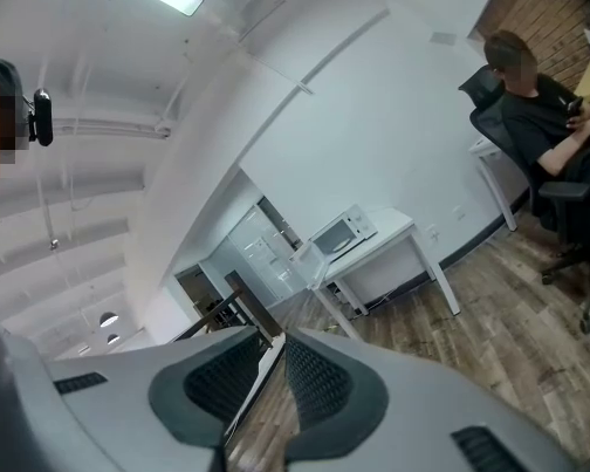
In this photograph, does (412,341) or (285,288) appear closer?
(412,341)

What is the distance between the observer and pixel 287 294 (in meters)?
4.831

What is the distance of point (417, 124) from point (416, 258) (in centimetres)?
121.9

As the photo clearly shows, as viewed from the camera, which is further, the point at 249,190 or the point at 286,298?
the point at 286,298

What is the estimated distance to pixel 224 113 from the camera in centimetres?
181.7

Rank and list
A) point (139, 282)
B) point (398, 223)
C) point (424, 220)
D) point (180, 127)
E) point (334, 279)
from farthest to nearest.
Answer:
point (139, 282) → point (180, 127) → point (424, 220) → point (334, 279) → point (398, 223)

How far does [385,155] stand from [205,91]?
2.318 meters

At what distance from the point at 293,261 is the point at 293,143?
126.5 cm

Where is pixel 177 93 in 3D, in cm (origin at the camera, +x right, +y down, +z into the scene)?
(-136.9, -178.2, 155.3)

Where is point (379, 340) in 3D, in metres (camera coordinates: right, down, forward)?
(0.773, 0.907, 1.383)

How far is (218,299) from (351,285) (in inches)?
183.55

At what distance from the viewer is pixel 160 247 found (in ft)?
9.692

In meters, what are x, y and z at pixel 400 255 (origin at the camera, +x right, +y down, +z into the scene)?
(1.038, 0.185, 1.630)

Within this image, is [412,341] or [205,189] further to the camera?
[205,189]

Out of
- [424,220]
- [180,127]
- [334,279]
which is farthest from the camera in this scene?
[180,127]

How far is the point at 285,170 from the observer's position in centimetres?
181.9

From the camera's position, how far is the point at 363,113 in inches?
56.26

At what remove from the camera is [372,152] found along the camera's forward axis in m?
1.505

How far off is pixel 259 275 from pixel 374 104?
4.683 m

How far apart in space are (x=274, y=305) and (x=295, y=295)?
35.60 inches

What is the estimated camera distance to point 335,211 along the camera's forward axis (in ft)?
5.761

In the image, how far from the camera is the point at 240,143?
1854 mm

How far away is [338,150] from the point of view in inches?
62.82
